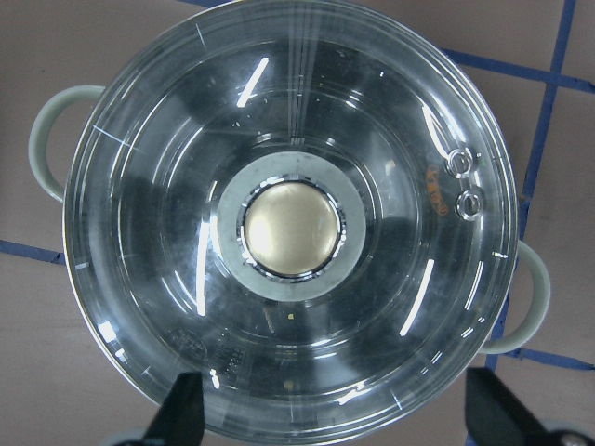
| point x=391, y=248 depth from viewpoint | 0.305 m |
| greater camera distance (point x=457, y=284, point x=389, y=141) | Point x=389, y=141 |
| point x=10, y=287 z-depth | 0.362 m |
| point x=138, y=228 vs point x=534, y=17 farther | Point x=534, y=17 |
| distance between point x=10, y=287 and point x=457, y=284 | 0.353 m |
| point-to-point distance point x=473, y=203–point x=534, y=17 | 0.226 m |
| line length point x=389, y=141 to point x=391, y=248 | 0.074 m |
